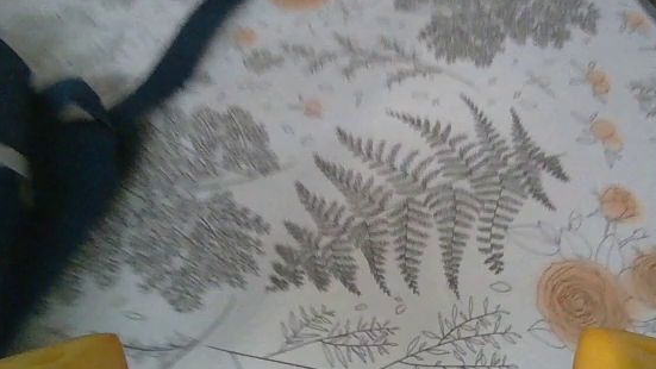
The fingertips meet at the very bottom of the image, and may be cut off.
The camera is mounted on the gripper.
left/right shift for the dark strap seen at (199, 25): Left 0.085m.
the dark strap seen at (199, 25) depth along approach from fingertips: 0.215m.
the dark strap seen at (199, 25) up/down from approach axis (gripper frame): Up 0.039m.
